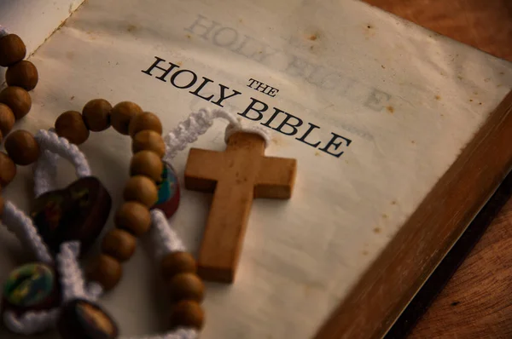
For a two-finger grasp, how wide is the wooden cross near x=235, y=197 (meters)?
0.027 meters.

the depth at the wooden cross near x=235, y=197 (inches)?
10.0 inches.

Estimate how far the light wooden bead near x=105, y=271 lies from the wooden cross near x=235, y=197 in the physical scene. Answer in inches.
1.5 inches.

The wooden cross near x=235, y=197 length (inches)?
1.5 inches.

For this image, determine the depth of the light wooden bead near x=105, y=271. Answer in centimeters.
23.7 centimeters.

